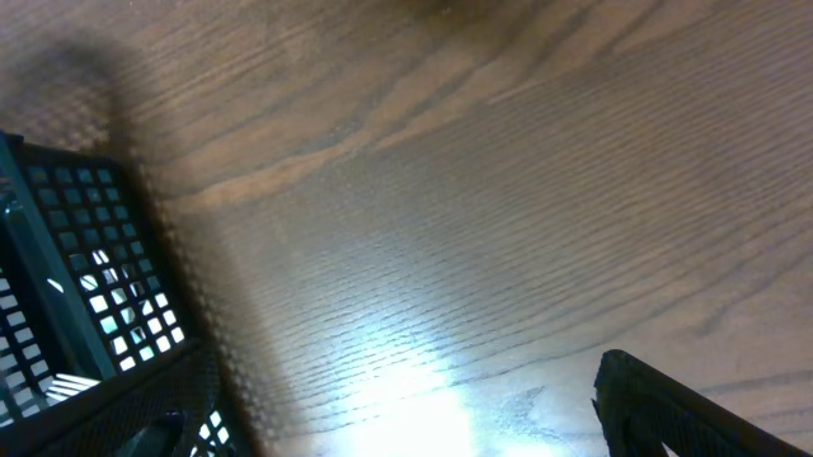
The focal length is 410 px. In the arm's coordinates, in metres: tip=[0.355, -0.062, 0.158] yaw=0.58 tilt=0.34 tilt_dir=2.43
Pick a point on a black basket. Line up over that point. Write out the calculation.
Black basket: pixel (97, 319)
Where the gripper would land: (429, 254)
Error right in the image: about -0.165 m
Error up in the image: about -0.025 m
Image right, in the arm's axes = (cos(yaw), sin(yaw)) = (cos(0.58), sin(0.58)) = (0.836, 0.548)
Image up, in the arm's axes = (-sin(yaw), cos(yaw)) = (-0.548, 0.836)
Move = error right * image right + error up * image up = -0.165 * (0.836, 0.548) + (-0.025) * (-0.548, 0.836) = (-0.124, -0.111) m
New position = tip + move = (0.355, -0.062) + (-0.124, -0.111) = (0.231, -0.173) m
Distance to move = sqrt((-0.124)^2 + (-0.111)^2) = 0.166 m
Lined up before moving (within 0.02 m)? 0.166 >= 0.02, so no
